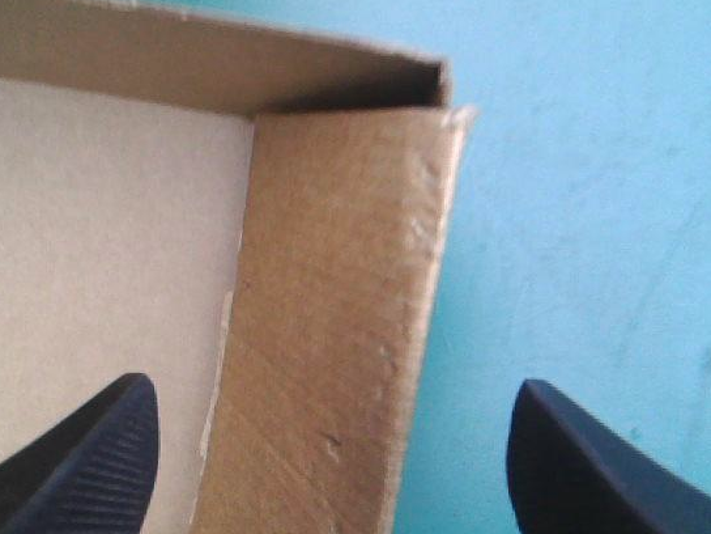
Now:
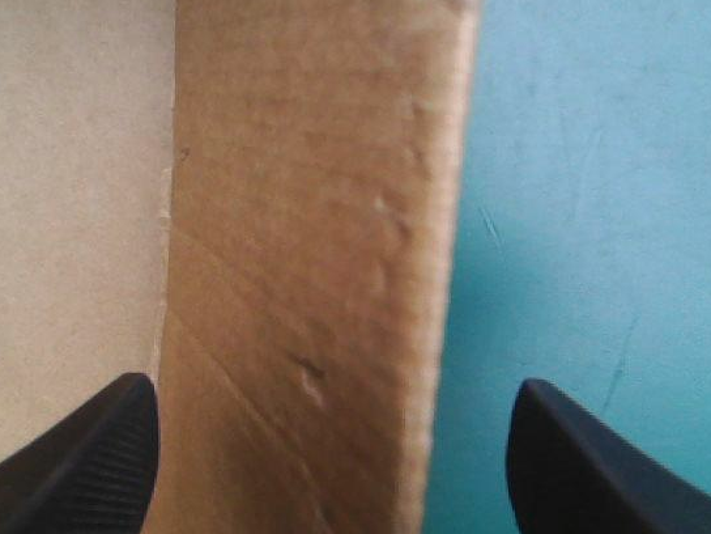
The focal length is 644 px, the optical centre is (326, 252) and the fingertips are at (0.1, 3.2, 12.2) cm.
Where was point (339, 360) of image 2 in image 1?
[351, 435]
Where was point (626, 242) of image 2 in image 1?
[543, 363]
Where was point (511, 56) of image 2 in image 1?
[470, 223]
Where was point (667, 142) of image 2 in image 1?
[575, 292]
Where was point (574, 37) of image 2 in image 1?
[514, 212]
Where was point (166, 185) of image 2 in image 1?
[227, 303]
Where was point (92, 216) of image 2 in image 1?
[156, 319]
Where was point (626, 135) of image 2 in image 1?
[547, 285]
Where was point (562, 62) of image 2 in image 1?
[505, 229]
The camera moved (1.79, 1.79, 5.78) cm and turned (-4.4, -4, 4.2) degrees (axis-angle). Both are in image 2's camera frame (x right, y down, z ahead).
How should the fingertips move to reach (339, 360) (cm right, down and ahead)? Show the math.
Match in image 1: (351, 435)
Lens distortion: small
Corrected for the turn = (351, 435) rotated by (4.4, 4, -4.2) degrees = (407, 380)
Disparity in x = 407 - 339 = 68 px
Pixels from centre = 407 - 326 = 81 px
Depth = (focal length * move right - pixels from centre * move ahead) / disparity = (644 * 1.79 - 81 * 5.78) / 68 = (1152.76 - 468.18) / 68 = 684.58 / 68 = 10.1 cm
Right of the camera = (x - centre x) * depth / focal length = (339 - 326) * 10.1 / 644 = 0.2 cm
Down from the camera = (y - centre y) * depth / focal length = (360 - 252) * 10.1 / 644 = 1.7 cm
From the fingertips = (right, down, depth) - fingertips = (0.2, 1.7, 10.1) - (0.1, 3.2, 12.2) = (0.1, -1.5, -2.1) cm
Is that point where the fingertips would close? no
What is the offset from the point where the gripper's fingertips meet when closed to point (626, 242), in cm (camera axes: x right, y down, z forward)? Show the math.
Match in image 1: (543, 363)
Lens distortion: small
Corrected for the turn = (543, 363) rotated by (4.4, 4, -4.2) degrees = (598, 297)
Disparity in y = 297 - 242 = 55 px
Pixels from centre = 297 - 252 = 45 px
Depth = (focal length * move down - pixels from centre * move ahead) / disparity = (644 * 1.79 - 45 * 5.78) / 55 = (1152.76 - 260.1) / 55 = 892.66 / 55 = 16.2 cm
Right of the camera = (x - centre x) * depth / focal length = (626 - 326) * 16.2 / 644 = 7.5 cm
Down from the camera = (y - centre y) * depth / focal length = (242 - 252) * 16.2 / 644 = -0.3 cm
From the fingertips = (right, down, depth) - fingertips = (7.5, -0.3, 16.2) - (0.1, 3.2, 12.2) = (7.4, -3.5, 4.0) cm
Is that point where the fingertips would close? no
